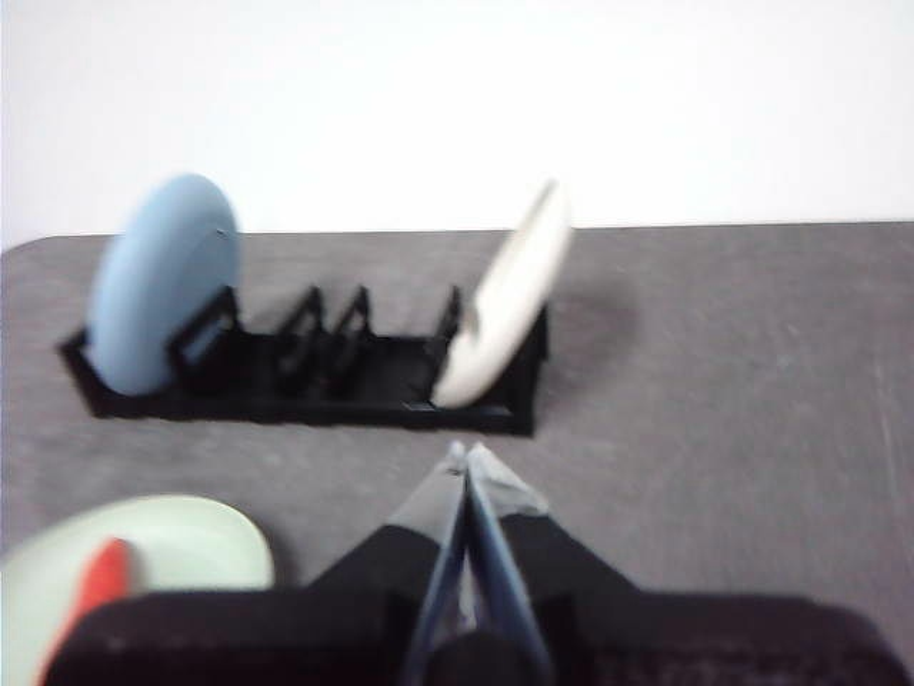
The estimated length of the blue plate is 6.8 inches.
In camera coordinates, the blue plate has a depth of 19.2 inches.
